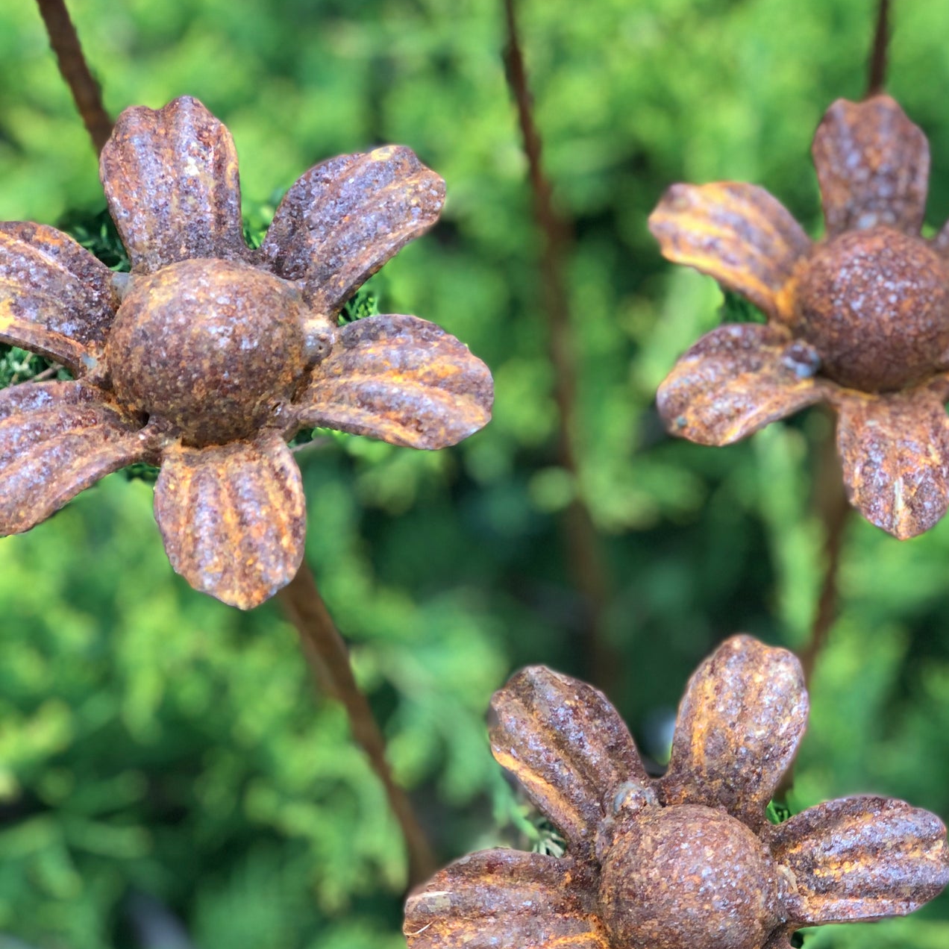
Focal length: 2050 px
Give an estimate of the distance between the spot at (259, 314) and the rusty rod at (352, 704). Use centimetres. 9.9 centimetres.
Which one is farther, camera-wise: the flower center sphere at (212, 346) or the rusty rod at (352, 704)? The rusty rod.
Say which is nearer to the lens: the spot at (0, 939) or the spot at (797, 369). The spot at (797, 369).
